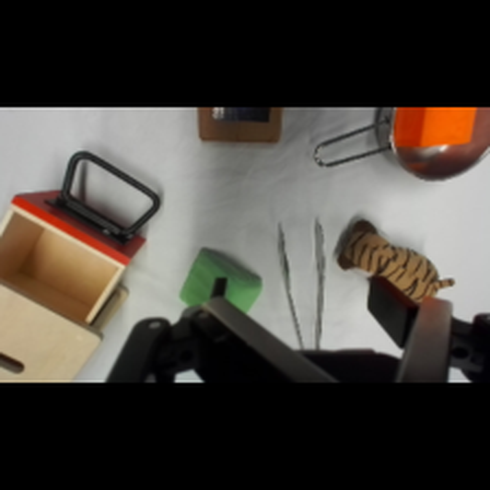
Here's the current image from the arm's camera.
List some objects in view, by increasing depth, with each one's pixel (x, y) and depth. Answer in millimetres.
brown box: [208, 127], 290 mm
orange block: [414, 125], 306 mm
metal pan: [434, 162], 342 mm
tiger toy: [407, 270], 344 mm
green block: [243, 287], 354 mm
wooden box: [60, 276], 358 mm
brown box: [66, 276], 359 mm
metal tongs: [320, 257], 392 mm

